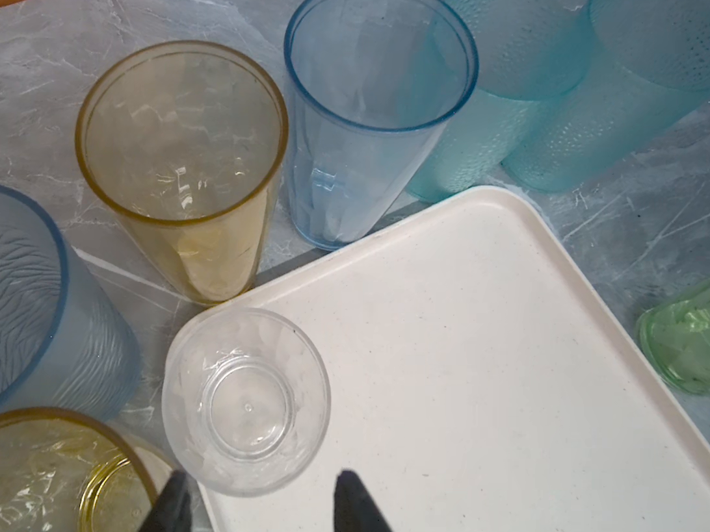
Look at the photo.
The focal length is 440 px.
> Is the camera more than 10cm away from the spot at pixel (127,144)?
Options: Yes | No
Yes
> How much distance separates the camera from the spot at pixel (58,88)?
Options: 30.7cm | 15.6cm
30.7cm
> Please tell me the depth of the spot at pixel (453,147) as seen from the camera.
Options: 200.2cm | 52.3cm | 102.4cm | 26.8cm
26.8cm
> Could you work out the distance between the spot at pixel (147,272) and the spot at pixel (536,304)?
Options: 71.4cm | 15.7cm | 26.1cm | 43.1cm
26.1cm
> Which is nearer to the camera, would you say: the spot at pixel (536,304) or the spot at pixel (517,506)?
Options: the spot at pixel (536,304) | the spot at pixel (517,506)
the spot at pixel (517,506)
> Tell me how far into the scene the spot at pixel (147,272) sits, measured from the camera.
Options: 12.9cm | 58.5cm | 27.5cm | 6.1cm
27.5cm
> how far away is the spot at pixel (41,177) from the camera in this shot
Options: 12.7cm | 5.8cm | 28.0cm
28.0cm
